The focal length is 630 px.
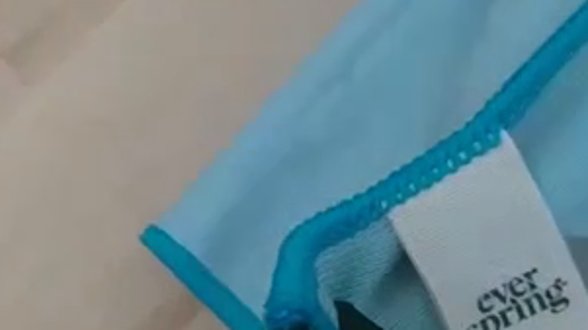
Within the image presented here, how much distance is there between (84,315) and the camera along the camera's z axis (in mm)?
205

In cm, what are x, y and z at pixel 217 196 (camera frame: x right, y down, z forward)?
(-2.5, 1.0, 20.2)

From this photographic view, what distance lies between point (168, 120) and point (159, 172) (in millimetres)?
18

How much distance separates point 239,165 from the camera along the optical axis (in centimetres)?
20.7

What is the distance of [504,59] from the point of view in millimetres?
205

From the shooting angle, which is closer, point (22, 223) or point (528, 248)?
point (528, 248)

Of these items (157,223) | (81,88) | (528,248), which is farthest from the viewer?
(81,88)

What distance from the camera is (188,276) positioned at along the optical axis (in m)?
0.193

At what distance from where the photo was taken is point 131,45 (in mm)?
217

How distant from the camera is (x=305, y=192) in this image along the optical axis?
8.24 inches

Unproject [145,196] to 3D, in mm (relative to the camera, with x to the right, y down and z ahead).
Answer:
(-50, 11, 211)

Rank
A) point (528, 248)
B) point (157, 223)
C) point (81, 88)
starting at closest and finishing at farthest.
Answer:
point (528, 248) < point (157, 223) < point (81, 88)

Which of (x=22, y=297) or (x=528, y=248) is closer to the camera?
(x=528, y=248)

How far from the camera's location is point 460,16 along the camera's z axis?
0.210m

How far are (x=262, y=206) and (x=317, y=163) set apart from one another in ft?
0.076

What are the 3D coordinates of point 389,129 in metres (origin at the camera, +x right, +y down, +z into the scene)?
(0.031, -0.011, 0.211)

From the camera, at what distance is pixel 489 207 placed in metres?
0.105

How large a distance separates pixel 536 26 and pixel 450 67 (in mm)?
28

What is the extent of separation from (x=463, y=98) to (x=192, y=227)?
9.7 cm

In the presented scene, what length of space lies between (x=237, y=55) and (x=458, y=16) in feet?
0.239

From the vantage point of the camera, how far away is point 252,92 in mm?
217

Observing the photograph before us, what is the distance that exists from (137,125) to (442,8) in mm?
107

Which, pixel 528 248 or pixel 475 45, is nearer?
pixel 528 248
